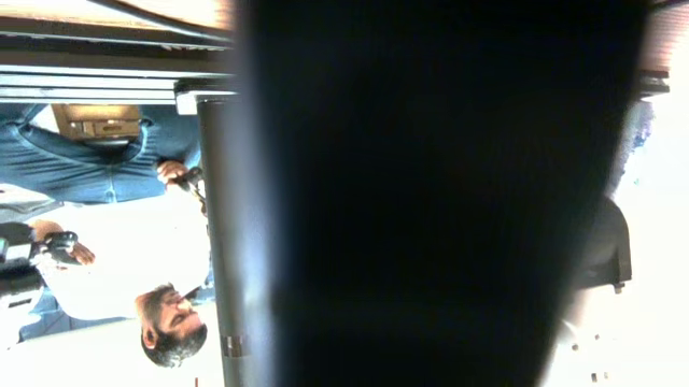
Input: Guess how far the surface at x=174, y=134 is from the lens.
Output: 0.927 m.
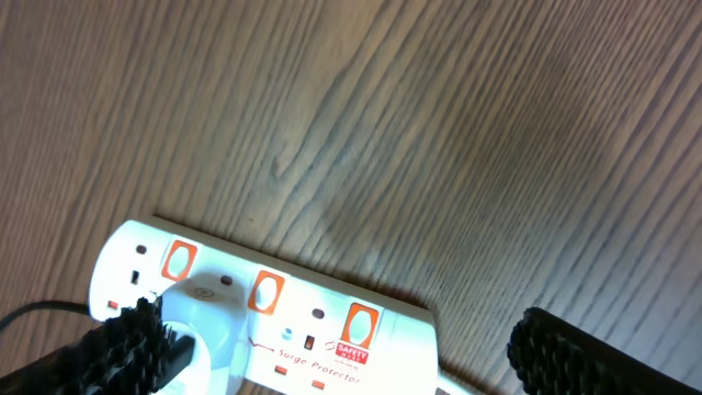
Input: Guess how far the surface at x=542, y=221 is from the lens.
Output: 0.193 m.
